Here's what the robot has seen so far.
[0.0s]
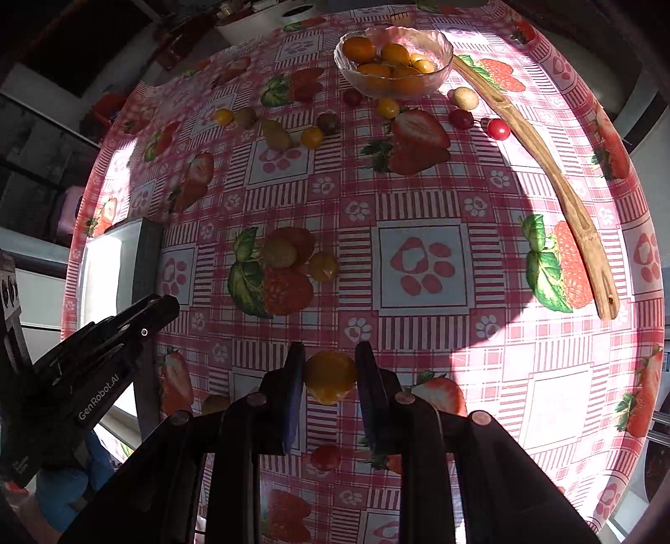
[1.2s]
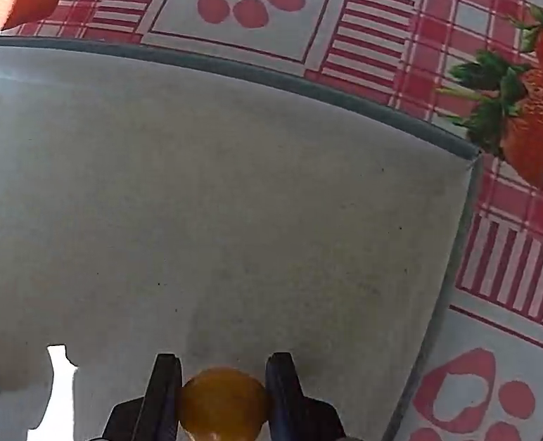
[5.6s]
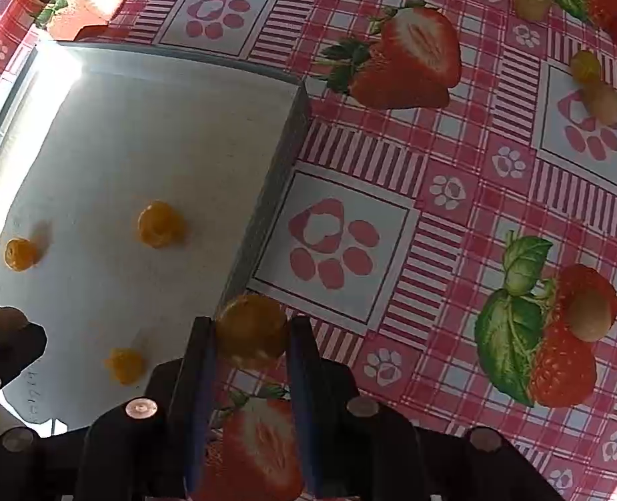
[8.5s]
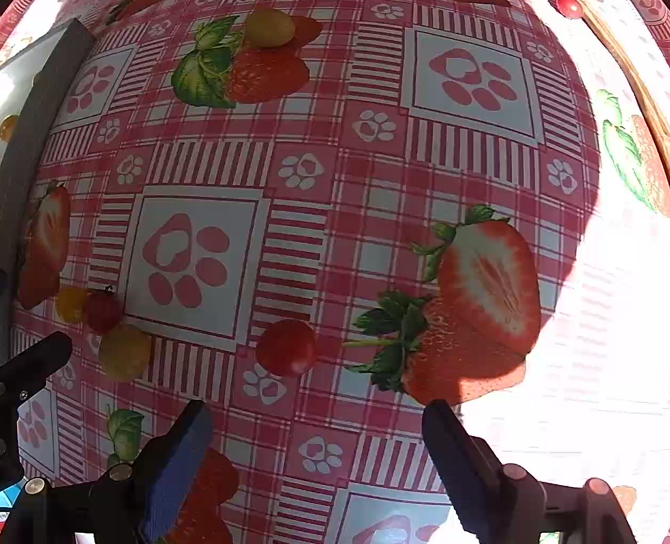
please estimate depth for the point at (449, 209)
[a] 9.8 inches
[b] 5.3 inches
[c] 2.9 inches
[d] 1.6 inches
[b]
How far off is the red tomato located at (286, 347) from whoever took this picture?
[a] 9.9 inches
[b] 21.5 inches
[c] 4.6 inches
[c]
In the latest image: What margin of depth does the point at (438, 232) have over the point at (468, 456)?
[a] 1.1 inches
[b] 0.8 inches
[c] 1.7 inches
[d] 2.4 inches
[d]
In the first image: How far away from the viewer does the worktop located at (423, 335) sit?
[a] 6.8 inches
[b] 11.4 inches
[a]
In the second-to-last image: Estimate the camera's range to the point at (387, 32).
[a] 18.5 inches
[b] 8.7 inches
[b]
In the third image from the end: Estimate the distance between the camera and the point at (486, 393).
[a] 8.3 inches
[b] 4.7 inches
[b]
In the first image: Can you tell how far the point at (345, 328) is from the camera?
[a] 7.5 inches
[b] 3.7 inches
[a]
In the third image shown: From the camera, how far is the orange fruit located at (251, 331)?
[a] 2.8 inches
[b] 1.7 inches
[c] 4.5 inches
[c]
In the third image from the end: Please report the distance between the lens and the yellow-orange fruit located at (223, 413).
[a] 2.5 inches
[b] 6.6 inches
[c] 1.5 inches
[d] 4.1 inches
[d]
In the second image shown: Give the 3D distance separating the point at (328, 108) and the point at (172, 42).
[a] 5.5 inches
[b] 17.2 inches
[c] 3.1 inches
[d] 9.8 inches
[c]
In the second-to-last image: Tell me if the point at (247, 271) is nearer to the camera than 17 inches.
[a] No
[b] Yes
[b]
